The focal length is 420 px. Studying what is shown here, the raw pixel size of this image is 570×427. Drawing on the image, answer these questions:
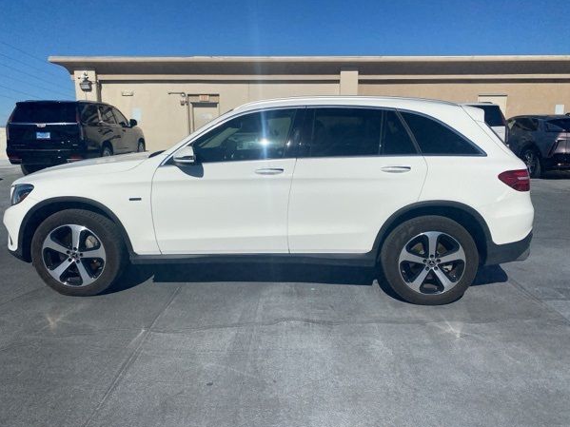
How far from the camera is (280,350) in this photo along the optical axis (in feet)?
9.75

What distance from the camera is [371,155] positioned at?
3638 millimetres

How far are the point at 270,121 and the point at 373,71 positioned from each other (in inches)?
536

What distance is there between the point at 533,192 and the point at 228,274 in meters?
7.63

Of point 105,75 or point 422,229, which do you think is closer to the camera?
point 422,229

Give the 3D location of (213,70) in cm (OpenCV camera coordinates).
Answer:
(-276, -553, 1624)

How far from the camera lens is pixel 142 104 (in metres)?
16.7

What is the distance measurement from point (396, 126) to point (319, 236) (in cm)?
118

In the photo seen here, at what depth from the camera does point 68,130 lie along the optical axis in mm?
9279

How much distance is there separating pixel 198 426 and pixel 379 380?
1.12 metres

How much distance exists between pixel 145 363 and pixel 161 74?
15.5 metres

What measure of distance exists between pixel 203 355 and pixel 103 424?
781mm

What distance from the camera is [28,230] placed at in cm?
384

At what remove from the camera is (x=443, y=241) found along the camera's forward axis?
3.66 metres

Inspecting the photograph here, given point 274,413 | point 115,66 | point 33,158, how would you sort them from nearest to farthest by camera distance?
point 274,413, point 33,158, point 115,66

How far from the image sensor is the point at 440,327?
3302 millimetres

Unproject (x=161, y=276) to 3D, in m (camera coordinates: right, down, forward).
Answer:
(-1.29, 0.65, 4.38)

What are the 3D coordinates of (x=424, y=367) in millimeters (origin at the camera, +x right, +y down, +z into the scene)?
(924, 1017, 2768)

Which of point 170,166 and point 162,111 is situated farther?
point 162,111

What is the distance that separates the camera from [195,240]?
375cm

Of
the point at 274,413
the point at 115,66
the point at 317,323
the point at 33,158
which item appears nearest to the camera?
the point at 274,413

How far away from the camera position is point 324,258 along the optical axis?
374 centimetres

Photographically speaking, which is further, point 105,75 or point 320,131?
point 105,75
